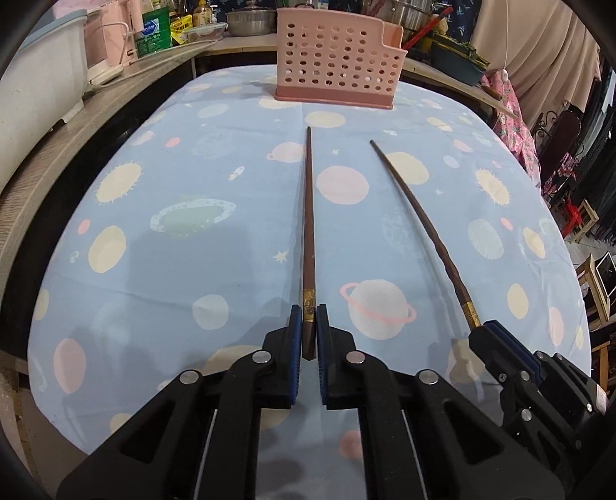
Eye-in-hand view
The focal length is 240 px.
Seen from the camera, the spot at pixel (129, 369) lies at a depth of 105 millimeters.
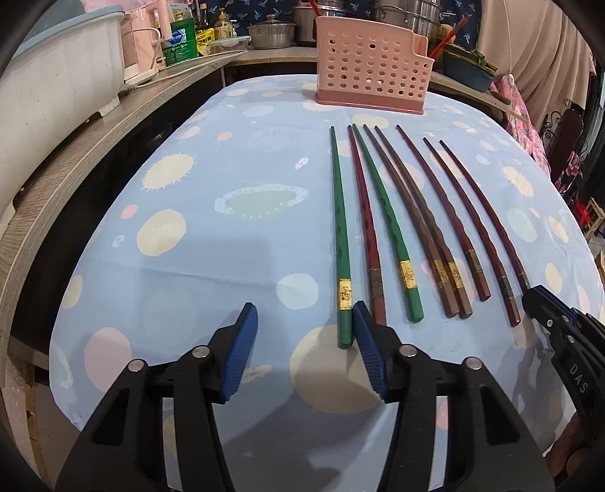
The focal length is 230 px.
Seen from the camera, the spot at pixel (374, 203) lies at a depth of 176 millimeters.
